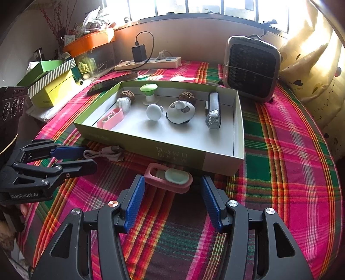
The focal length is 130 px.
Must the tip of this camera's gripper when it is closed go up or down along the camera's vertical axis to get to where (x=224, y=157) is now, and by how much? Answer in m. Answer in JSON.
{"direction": "up", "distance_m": 0.025}

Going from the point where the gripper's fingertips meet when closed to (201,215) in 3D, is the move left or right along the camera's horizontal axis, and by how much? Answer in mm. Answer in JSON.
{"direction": "right", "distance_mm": 28}

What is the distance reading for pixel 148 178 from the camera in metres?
0.12

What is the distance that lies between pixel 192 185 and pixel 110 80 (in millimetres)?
384

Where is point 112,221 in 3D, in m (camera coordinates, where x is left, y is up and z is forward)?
(0.033, -0.043, 0.060)

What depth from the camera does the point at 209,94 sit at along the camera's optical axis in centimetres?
20.5

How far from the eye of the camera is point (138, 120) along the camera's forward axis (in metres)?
0.21

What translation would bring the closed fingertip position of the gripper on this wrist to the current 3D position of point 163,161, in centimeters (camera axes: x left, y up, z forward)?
(1.1, 1.7, 2.9)

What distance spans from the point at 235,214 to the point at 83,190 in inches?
6.60

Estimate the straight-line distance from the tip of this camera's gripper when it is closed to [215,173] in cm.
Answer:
5.0

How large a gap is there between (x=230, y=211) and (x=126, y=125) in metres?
0.19

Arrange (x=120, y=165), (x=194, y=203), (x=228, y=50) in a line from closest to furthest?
(x=194, y=203) → (x=120, y=165) → (x=228, y=50)

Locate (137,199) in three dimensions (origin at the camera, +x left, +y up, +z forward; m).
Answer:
(0.026, -0.043, 0.094)

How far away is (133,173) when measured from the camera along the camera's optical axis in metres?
0.15

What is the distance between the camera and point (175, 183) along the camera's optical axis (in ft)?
0.38

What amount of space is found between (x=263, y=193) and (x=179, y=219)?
98 mm

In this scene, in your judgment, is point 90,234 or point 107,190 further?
point 107,190

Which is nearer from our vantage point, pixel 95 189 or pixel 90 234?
pixel 90 234

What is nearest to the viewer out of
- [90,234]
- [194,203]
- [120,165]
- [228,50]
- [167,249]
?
[90,234]

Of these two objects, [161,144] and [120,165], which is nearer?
[161,144]

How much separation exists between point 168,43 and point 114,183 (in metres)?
0.57

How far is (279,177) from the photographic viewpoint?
4.90 inches

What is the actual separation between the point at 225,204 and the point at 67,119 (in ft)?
1.19

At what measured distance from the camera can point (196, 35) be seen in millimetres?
391

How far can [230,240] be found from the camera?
0.05 meters

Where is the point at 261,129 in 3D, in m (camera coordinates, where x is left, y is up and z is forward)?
(-0.147, 0.024, 0.181)

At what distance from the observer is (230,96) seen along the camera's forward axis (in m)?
0.21
